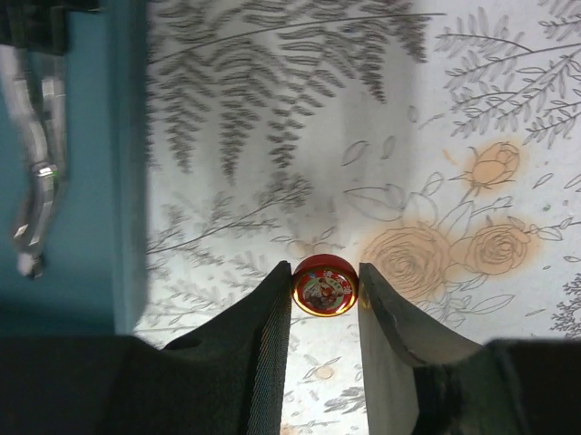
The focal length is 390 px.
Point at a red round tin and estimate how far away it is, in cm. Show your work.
Position in the image: (325, 281)
Opposite edges: (324, 254), (324, 316)
Size in pixels = 316 − 254 = 62 px
Physical size ≈ 2.5 cm
Distance from the camera = focal length × physical size ÷ size in pixels = 390 × 2.5 ÷ 62 = 15.7 cm
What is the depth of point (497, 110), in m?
0.145
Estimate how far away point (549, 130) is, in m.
0.148
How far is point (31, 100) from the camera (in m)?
0.140
